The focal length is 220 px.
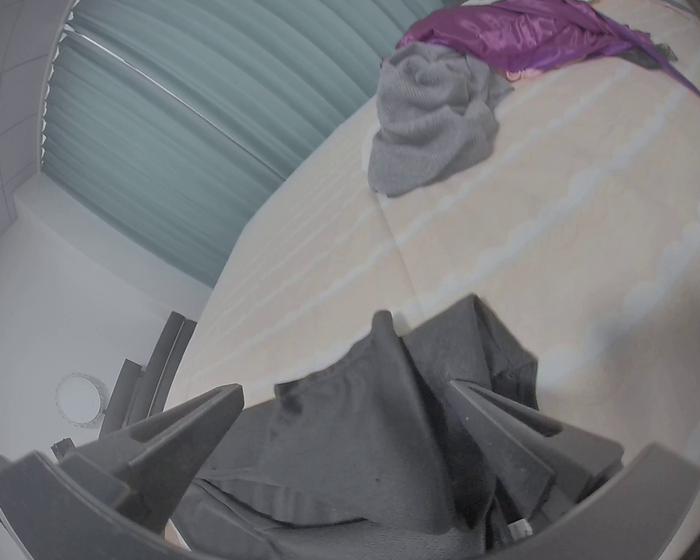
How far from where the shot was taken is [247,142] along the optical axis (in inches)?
49.52

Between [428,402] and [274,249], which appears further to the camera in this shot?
[274,249]

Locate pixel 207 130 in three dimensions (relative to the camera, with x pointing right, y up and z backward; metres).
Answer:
(-0.957, 1.018, -1.160)

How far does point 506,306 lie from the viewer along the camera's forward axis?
0.113 metres

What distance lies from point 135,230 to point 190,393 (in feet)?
7.322

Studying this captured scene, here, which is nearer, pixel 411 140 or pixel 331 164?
pixel 411 140

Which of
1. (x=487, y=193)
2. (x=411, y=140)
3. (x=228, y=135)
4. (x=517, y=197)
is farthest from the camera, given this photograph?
(x=228, y=135)

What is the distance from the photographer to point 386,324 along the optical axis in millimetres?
142

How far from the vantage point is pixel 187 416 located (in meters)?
0.055

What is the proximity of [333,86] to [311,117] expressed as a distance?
233mm

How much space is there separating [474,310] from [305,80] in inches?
59.35

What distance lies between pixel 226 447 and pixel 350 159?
22.30 inches

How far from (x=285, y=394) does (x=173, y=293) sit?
8.427 ft

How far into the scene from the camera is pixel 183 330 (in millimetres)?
1888

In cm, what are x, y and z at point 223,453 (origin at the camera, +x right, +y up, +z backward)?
(-16.0, -22.3, -21.6)

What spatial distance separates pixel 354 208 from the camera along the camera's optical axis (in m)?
0.312

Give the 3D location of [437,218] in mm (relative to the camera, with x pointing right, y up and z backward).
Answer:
(77, 54, -186)

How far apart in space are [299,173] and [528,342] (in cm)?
101.2

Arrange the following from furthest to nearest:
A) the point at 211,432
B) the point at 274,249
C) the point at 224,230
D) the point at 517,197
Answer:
the point at 224,230
the point at 274,249
the point at 517,197
the point at 211,432

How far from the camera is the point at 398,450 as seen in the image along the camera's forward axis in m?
0.102

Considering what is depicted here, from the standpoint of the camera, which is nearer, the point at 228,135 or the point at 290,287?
the point at 290,287

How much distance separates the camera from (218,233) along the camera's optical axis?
182.6cm

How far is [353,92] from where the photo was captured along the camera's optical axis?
1.071 metres
